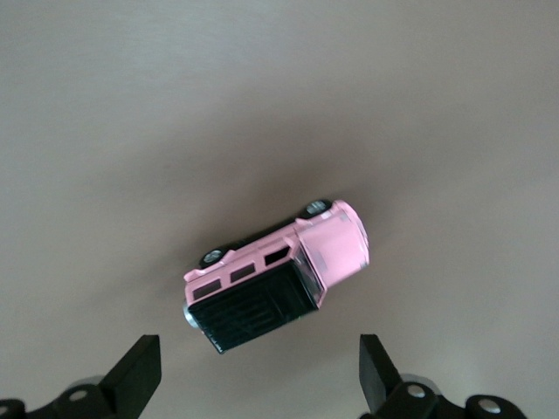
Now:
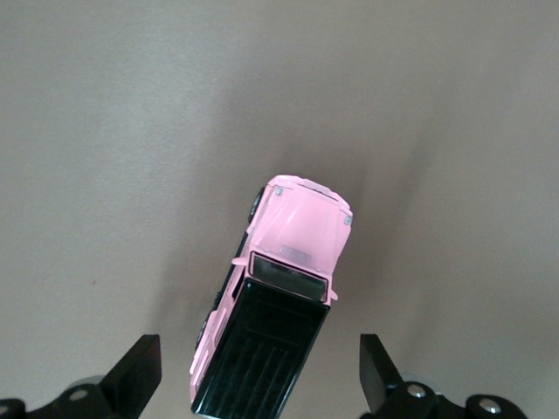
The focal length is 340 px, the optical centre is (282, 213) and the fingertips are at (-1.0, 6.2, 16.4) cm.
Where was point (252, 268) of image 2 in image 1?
[295, 254]
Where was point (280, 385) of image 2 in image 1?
[253, 333]
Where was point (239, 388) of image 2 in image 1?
[229, 317]
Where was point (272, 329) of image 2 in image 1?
[278, 299]
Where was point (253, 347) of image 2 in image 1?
[259, 300]
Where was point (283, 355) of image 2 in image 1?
[270, 317]
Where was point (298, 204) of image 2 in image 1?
[346, 233]
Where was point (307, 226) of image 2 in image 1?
[338, 248]
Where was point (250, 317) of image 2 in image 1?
[273, 282]
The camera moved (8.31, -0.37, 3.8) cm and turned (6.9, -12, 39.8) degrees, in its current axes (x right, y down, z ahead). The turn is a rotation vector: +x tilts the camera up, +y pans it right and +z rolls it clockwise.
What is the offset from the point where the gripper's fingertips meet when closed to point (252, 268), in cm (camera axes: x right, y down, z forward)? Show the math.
In image 1: (295, 254)
Lens distortion: small
With the camera's turn undone = (295, 254) rotated by (-6.9, 12, -39.8) degrees = (402, 252)
Disparity in x = 402 − 252 = 150 px
Pixels from centre = 402 − 282 = 120 px
Depth = (focal length × move right − pixels from centre × move ahead) / disparity = (340 × 8.31 − 120 × 3.8) / 150 = (2825.4 − 456) / 150 = 2369.4 / 150 = 15.8 cm
Right of the camera = (x − centre x) × depth / focal length = (252 − 282) × 15.8 / 340 = -1.4 cm
Down from the camera = (y − centre y) × depth / focal length = (268 − 213) × 15.8 / 340 = 2.6 cm
Offset = (right, down, depth) − fingertips = (-1.4, 2.6, 15.8) − (-1.0, 6.2, 16.4) = (-0.4, -3.6, -0.6) cm
Is that point where the fingertips would close? no
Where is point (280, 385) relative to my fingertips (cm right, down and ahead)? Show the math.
In image 1: (253, 333)
Lens distortion: small
With the camera's turn undone = (253, 333) rotated by (-6.9, 12, -39.8) degrees = (425, 347)
Disparity in x = 425 − 280 = 145 px
Pixels from centre = 425 − 282 = 143 px
Depth = (focal length × move right − pixels from centre × move ahead) / disparity = (340 × 8.31 − 143 × 3.8) / 145 = (2825.4 − 543.4) / 145 = 2282 / 145 = 15.7 cm
Right of the camera = (x − centre x) × depth / focal length = (280 − 282) × 15.7 / 340 = -0.1 cm
Down from the camera = (y − centre y) × depth / focal length = (385 − 213) × 15.7 / 340 = 7.9 cm
Offset = (right, down, depth) − fingertips = (-0.1, 7.9, 15.7) − (-1.0, 6.2, 16.4) = (0.9, 1.7, -0.7) cm
Is that point where the fingertips would close? no
